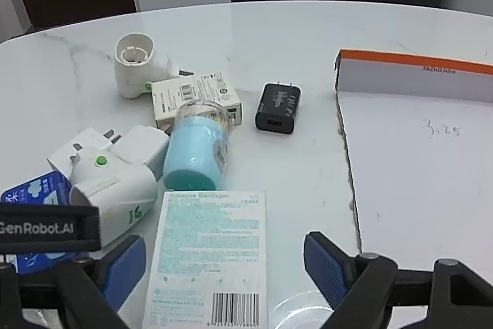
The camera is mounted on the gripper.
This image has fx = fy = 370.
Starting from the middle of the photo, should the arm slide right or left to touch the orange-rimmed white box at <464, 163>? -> right
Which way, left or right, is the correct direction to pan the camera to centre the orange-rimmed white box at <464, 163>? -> right
